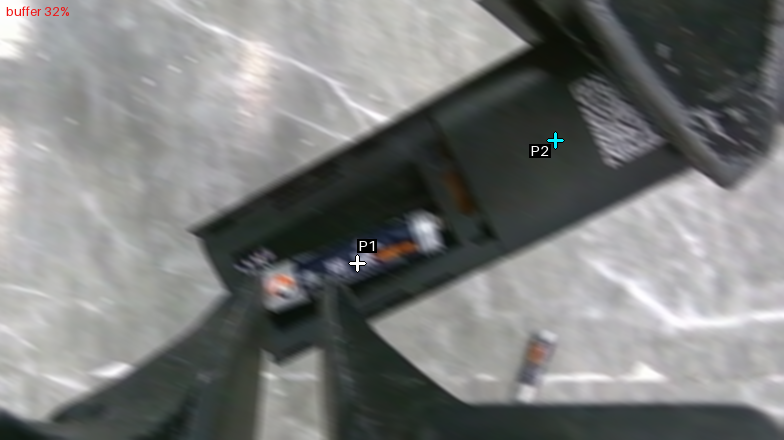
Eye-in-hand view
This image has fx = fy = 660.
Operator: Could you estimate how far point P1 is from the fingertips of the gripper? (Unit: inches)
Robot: 0.7 inches.
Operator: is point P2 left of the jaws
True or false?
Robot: False.
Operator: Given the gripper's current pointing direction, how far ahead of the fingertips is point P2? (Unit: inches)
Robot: 0.6 inches.
